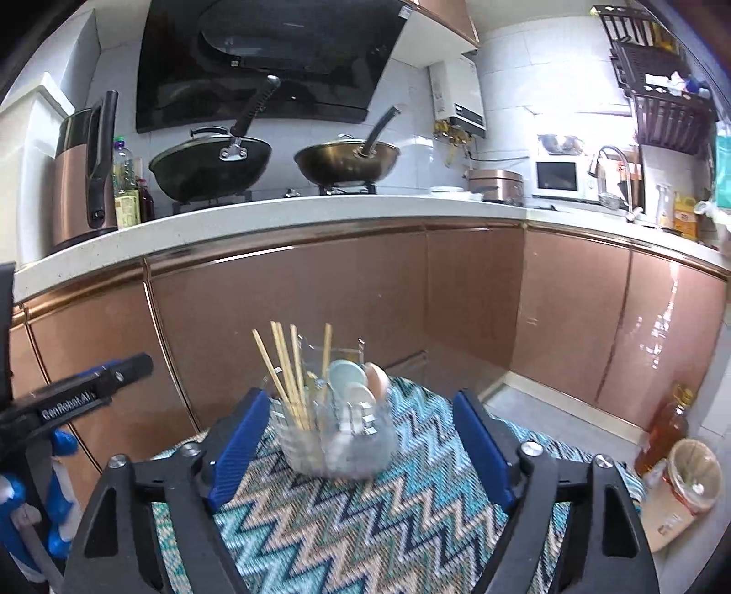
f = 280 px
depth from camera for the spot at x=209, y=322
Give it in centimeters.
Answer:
40
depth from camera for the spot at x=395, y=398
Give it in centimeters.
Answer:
47
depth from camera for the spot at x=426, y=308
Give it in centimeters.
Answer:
68
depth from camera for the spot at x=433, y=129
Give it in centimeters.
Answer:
124
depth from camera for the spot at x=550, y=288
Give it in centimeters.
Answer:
90
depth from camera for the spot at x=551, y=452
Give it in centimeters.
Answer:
30
